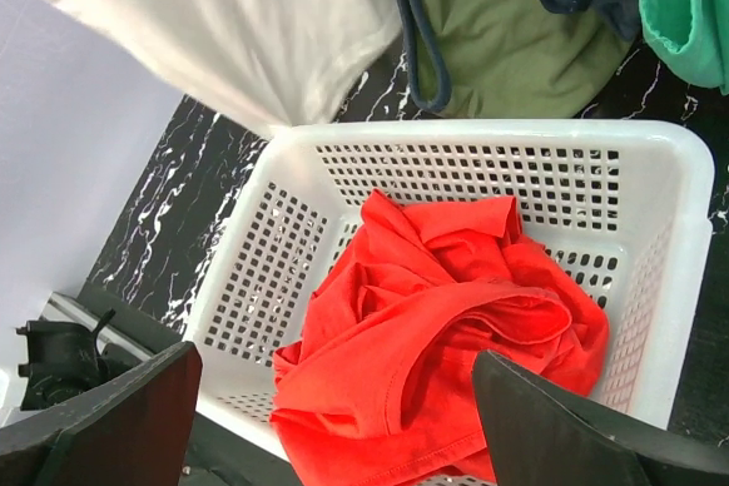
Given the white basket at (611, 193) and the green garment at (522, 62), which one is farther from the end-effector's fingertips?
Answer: green garment
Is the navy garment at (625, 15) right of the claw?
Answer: Yes
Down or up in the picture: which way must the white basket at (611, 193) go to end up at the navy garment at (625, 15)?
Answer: up
